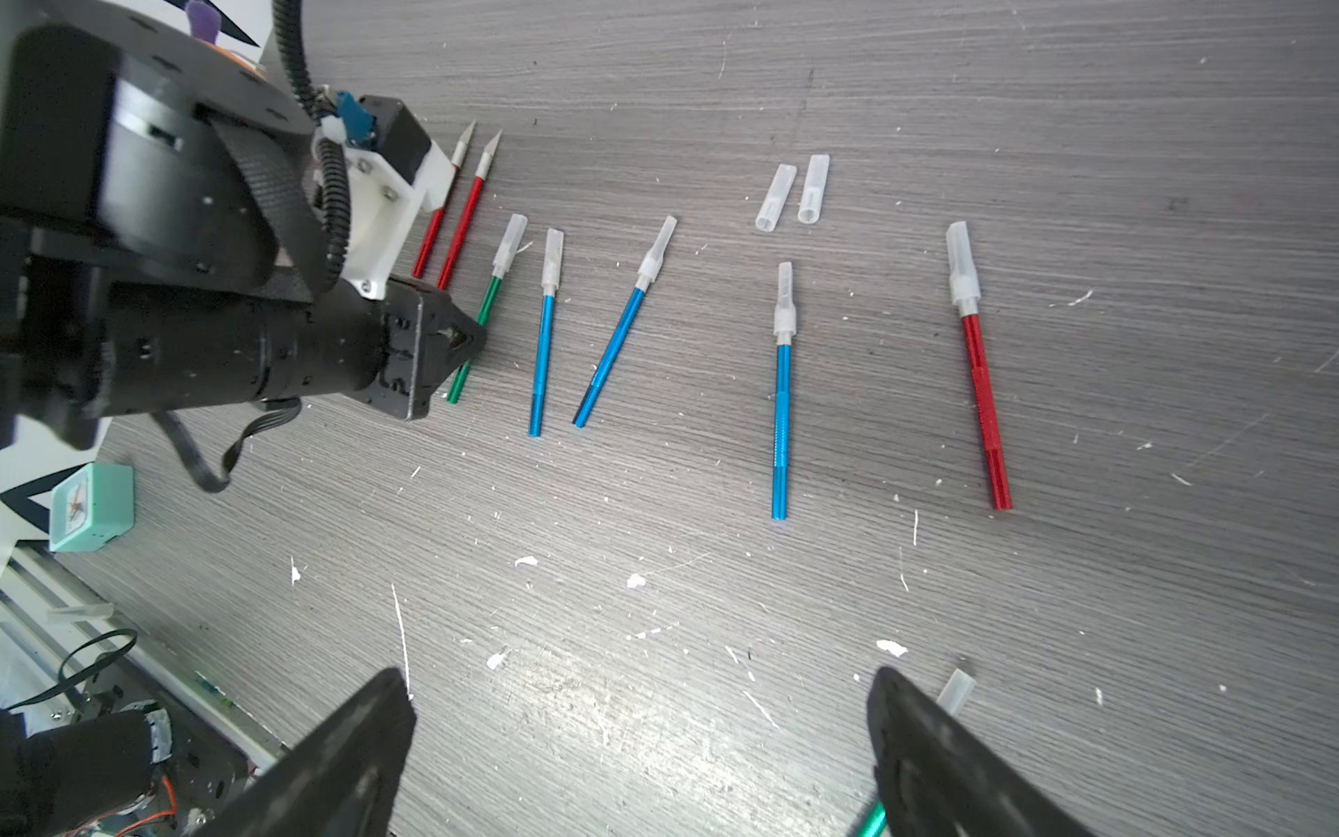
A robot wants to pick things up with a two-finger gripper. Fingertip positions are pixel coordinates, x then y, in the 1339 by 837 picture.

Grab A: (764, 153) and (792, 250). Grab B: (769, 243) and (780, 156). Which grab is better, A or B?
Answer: B

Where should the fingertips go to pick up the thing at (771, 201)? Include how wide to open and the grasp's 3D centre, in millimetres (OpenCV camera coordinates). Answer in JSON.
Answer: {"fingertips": [[750, 251], [805, 150]], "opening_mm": 71, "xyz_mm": [84, -132, 300]}

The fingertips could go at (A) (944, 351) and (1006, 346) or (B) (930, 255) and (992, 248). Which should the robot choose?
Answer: A

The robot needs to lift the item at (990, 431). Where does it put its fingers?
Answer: [[944, 361], [1009, 354]]

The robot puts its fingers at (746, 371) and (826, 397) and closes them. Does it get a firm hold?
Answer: Yes

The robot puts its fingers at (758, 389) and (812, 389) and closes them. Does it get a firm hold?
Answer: Yes

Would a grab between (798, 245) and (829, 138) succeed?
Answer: Yes

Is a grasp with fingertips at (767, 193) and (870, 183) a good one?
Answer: No

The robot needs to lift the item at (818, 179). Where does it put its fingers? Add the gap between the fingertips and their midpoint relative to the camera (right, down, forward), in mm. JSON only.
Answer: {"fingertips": [[803, 240], [825, 143]], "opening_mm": 63, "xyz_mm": [106, -135, 293]}

